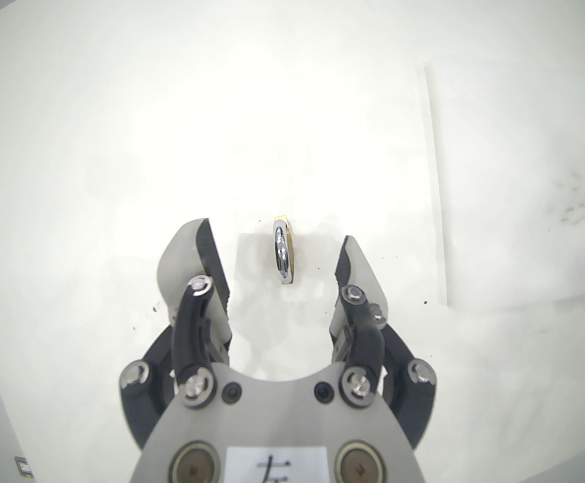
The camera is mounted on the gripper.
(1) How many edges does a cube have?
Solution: A cube has 12 edges.
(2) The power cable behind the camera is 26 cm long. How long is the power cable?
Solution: 26 cm
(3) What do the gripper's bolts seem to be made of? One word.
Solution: Metal
(4) I'd like the distance from the camera to the point at (273, 47).
Solution: roughly 6.6 inches
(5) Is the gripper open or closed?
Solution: The gripper is open, with its two jaws spread apart.
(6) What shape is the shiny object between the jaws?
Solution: It looks like a narrow, elongated oval from this view.
